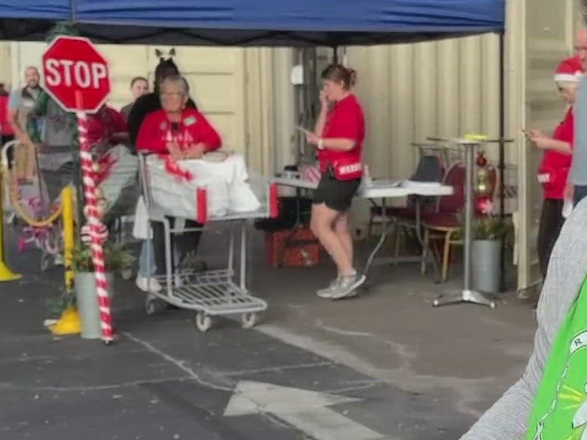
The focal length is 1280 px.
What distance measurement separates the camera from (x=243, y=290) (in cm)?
898

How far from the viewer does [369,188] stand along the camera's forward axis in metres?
9.95

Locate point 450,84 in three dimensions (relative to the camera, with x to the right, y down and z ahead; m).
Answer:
(1.49, -1.29, 12.15)

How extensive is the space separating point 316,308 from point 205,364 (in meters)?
2.04

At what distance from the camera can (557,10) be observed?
30.7 ft

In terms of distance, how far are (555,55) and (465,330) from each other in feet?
7.74

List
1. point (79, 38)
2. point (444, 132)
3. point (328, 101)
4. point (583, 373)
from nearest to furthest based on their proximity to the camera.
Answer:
point (583, 373), point (79, 38), point (328, 101), point (444, 132)

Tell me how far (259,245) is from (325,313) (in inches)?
166

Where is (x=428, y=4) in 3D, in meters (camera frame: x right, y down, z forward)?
(0.93, -1.49, 8.79)

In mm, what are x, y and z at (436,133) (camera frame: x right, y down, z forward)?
(1392, -840, 12381)

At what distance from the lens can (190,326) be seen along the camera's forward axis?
8.75m

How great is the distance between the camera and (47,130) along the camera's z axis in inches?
470

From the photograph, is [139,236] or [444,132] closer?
[139,236]

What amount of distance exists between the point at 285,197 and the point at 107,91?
3.67 m

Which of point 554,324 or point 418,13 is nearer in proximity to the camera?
point 554,324

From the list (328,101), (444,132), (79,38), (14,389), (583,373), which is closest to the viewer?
(583,373)

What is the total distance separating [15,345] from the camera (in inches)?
325

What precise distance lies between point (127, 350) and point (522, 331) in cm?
253

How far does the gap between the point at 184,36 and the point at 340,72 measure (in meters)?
2.82

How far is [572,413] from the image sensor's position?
1523 mm

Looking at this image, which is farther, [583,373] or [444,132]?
[444,132]

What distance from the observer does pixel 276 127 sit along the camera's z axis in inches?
561

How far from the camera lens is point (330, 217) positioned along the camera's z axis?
9.72 m
